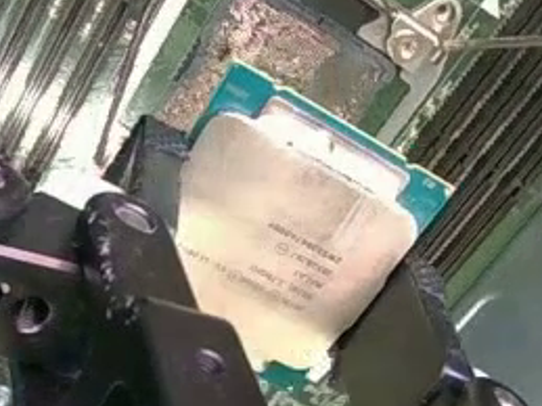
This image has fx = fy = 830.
Give the depth of the point at (507, 220) relative to the camera. I need it in metres.

Roughly 0.264 m.

Any idea how far the cpu located at (294, 233) is from the point at (515, 201)? I need it in metres.

Roughly 0.130 m.

Which is nearest the camera out of the point at (515, 201) and the cpu located at (294, 233)?

The cpu located at (294, 233).

Judging from the image, how far is the open dark socket located at (289, 42) from the point at (522, 3)? I need it in metres.

Roughly 0.064 m.

What's the distance to the open dark socket located at (289, 42) from the camera position? I need it in metres.

Roughly 0.231 m.

What's the z-distance of the point at (55, 275) from the camera? I need it in metres.

Roughly 0.105 m.

